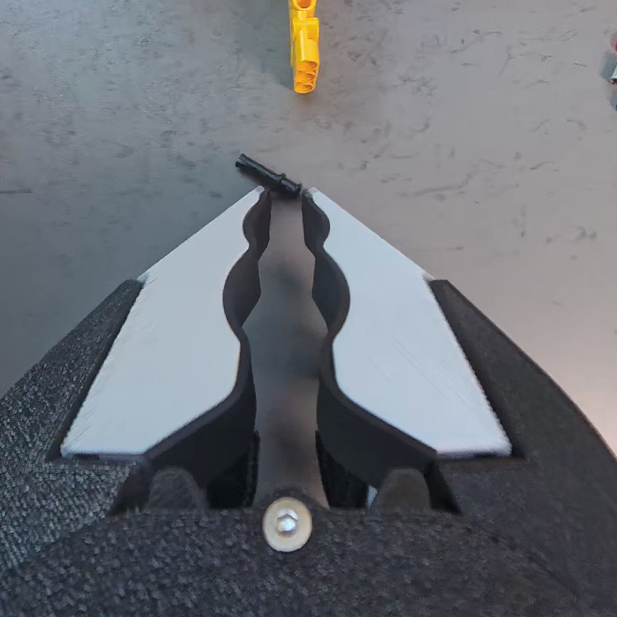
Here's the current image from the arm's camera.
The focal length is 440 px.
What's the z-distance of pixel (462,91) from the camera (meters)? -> 0.154
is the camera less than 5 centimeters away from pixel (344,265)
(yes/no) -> No.
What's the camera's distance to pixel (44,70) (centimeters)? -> 14.3
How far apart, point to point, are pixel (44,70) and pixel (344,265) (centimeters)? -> 13.3
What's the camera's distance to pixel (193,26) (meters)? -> 0.146
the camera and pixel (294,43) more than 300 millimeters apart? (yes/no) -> No.
